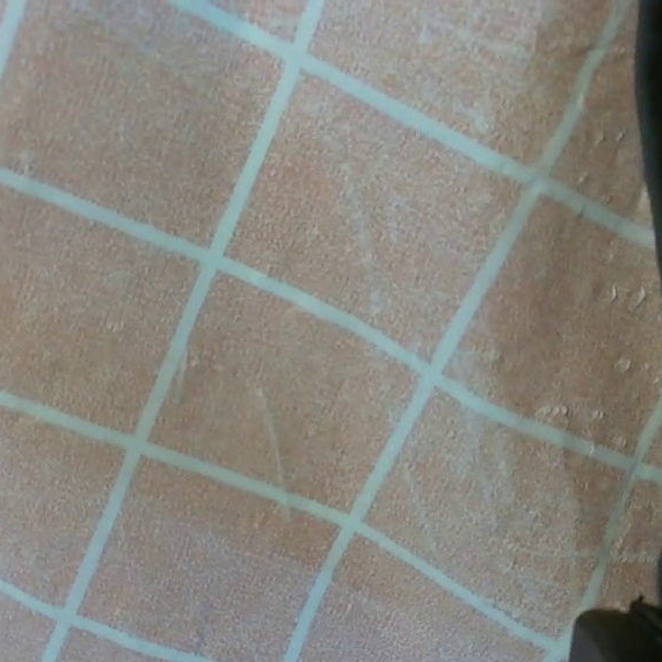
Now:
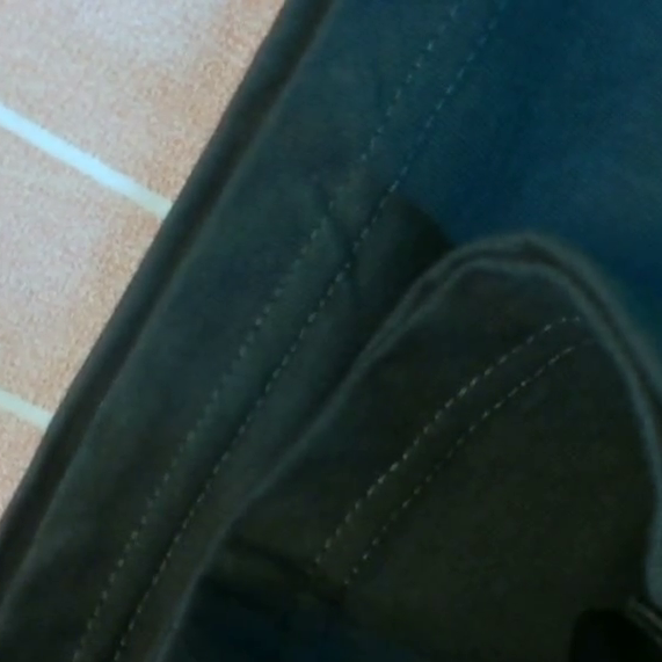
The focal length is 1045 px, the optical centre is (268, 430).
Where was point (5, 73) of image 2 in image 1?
out of view
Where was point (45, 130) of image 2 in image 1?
out of view
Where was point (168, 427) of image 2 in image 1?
out of view
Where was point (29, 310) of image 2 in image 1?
out of view
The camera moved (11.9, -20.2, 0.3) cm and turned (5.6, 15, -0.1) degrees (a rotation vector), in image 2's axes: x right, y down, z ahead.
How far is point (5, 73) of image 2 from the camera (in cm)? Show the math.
Same point in image 1: out of view, so can't triangulate
Depth by eye ≈ 15.5 cm
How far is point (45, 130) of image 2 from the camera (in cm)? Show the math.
Same point in image 1: out of view, so can't triangulate
Depth by eye ≈ 15.8 cm
